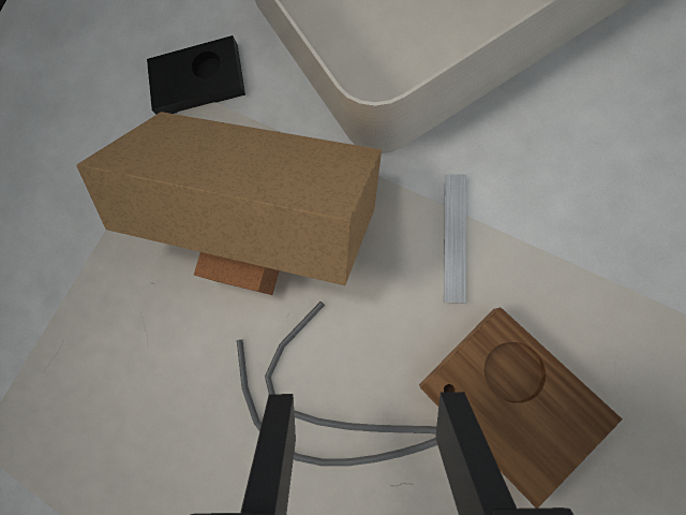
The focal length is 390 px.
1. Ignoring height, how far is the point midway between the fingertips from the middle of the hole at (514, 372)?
7.8 cm.
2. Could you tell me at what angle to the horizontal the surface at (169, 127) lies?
38 degrees.
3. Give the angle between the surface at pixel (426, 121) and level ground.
90 degrees.
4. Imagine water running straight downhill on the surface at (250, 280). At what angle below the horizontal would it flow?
0 degrees.
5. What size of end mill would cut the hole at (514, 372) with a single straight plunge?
3.3 cm.
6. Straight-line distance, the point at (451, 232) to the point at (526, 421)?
11.7 cm.
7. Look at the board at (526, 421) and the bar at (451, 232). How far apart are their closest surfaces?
1.4 cm.
